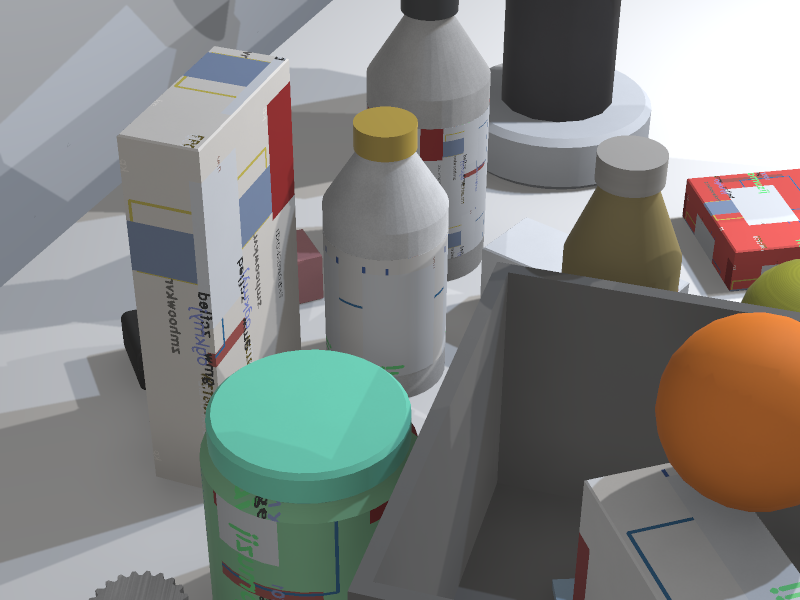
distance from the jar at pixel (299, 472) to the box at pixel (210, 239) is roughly 12.0 cm
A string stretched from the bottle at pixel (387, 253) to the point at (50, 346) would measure 20.2 cm.
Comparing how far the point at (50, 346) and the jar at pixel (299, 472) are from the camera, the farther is the point at (50, 346).
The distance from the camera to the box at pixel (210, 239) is 62.4 cm.
